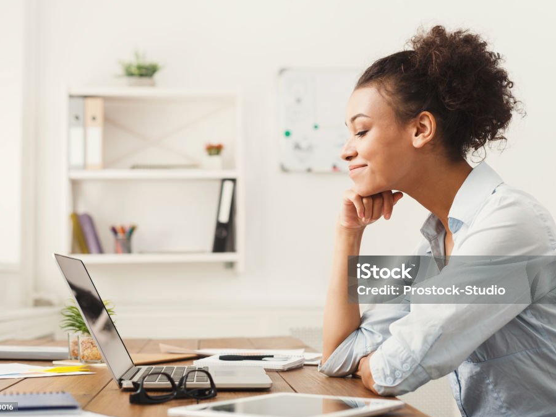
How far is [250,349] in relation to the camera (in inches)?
66.3

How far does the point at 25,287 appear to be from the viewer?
9.61ft

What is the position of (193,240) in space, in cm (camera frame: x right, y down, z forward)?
(-40, 15, 305)

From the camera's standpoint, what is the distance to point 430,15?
3224 mm

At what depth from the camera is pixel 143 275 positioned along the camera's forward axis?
120 inches

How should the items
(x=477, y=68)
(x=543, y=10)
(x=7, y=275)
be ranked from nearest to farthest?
(x=477, y=68) < (x=7, y=275) < (x=543, y=10)

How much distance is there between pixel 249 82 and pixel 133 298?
1173mm

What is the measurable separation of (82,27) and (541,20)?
2.28m

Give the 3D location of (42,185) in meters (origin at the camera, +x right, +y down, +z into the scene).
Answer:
(-1.11, -0.11, 3.05)

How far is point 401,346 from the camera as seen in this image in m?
0.96

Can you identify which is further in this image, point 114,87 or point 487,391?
point 114,87

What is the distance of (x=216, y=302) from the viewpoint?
3050mm

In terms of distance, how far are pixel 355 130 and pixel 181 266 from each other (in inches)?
75.4

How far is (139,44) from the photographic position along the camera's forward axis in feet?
10.2

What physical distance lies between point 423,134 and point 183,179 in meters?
1.83

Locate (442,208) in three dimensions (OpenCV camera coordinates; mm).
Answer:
(341, -1, 1329)

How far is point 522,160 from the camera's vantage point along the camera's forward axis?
126 inches

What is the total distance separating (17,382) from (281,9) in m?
2.50

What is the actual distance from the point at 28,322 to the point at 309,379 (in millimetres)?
1683

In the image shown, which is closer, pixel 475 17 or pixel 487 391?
pixel 487 391

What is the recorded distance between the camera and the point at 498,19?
324 centimetres

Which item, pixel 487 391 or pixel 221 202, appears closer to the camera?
pixel 487 391

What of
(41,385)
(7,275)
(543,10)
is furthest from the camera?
(543,10)
